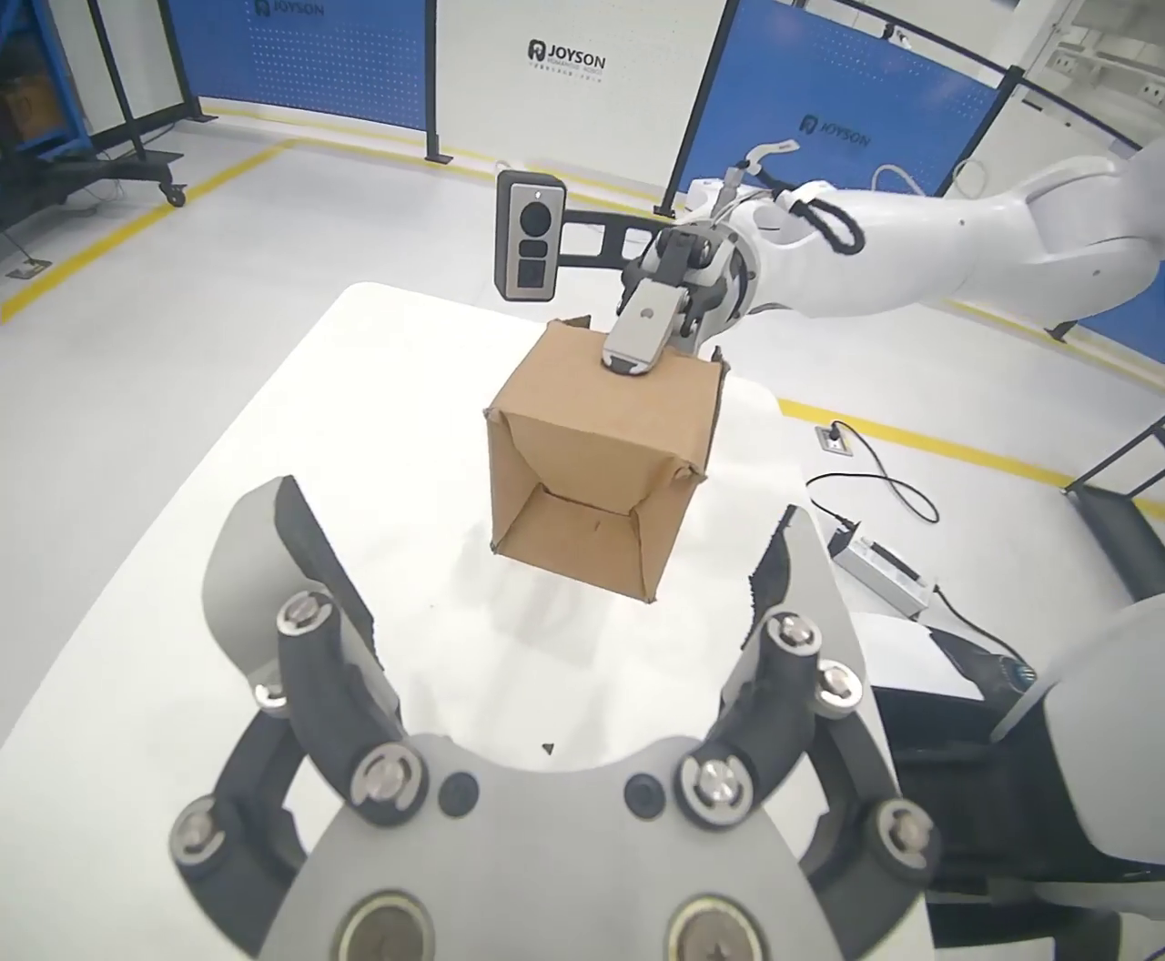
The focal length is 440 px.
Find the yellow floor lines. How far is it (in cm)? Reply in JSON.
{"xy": [117, 237], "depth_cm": 156.0}
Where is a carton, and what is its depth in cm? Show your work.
Position in the image: (599, 429)
Endpoints: (487, 431), (696, 486)
Size in the image = √((696 - 487)² + (486 - 431)²) = 216 px
Real size ≈ 7.5 cm
Distance from the camera = focal length · real size / size in the image = 440 · 7.5 / 216 = 15.3 cm
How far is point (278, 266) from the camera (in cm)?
161.8
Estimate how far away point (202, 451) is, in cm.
105.4
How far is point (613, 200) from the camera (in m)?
2.586
